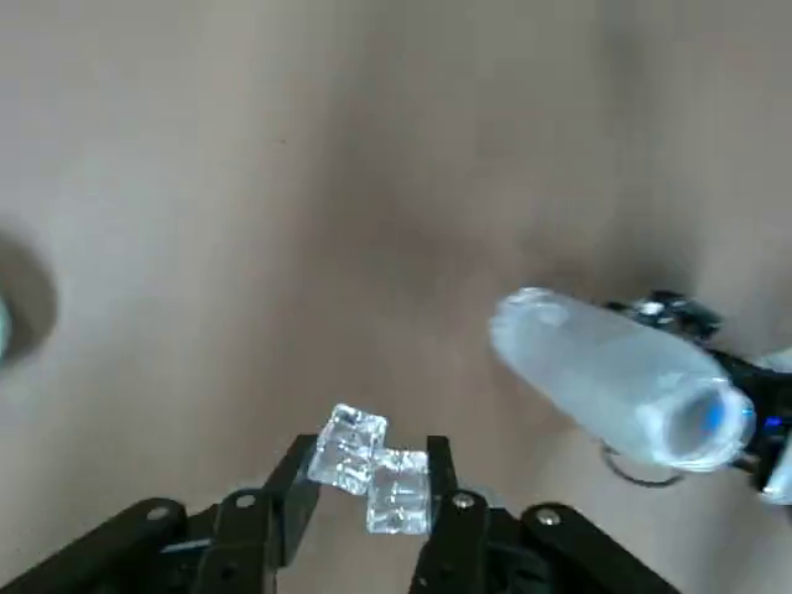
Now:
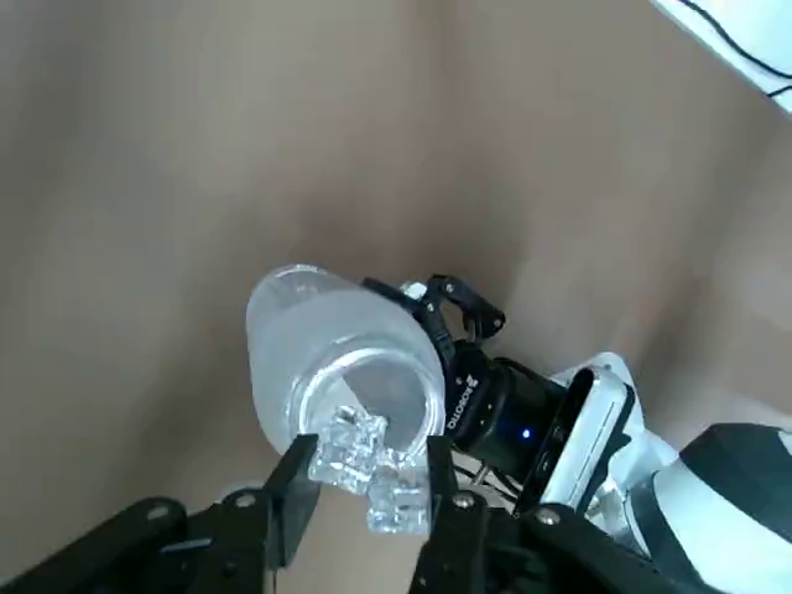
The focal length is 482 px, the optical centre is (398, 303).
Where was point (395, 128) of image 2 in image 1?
[593, 166]
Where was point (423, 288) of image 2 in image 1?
[658, 307]
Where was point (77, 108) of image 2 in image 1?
[366, 195]
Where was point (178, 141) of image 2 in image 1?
[435, 207]
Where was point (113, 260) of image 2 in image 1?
[395, 304]
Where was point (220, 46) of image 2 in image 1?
[460, 127]
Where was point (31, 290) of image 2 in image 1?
[345, 332]
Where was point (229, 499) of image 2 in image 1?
on the gripper
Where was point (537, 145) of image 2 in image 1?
[713, 158]
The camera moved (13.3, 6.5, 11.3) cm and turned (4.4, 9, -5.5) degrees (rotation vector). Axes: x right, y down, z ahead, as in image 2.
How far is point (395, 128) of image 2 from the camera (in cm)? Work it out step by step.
Match in image 1: (593, 166)
Lens distortion: small
Corrected for the turn = (593, 166) rotated by (-4.4, -9, 5.5) degrees = (517, 225)
Disparity in x = 517 - 395 = 122 px
Pixels from centre = 517 - 398 = 119 px
Depth = (focal length × move right - pixels from centre × move ahead) / disparity = (482 × 13.3 - 119 × 11.3) / 122 = (6410.6 - 1344.7) / 122 = 5065.9 / 122 = 41.5 cm
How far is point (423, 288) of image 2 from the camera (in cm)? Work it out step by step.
Match in image 1: (658, 307)
Lens distortion: small
Corrected for the turn = (658, 307) rotated by (-4.4, -9, 5.5) degrees = (565, 363)
Disparity in x = 565 - 423 = 142 px
Pixels from centre = 565 - 398 = 167 px
Depth = (focal length × move right - pixels from centre × move ahead) / disparity = (482 × 13.3 - 167 × 11.3) / 142 = (6410.6 - 1887.1) / 142 = 4523.5 / 142 = 31.9 cm
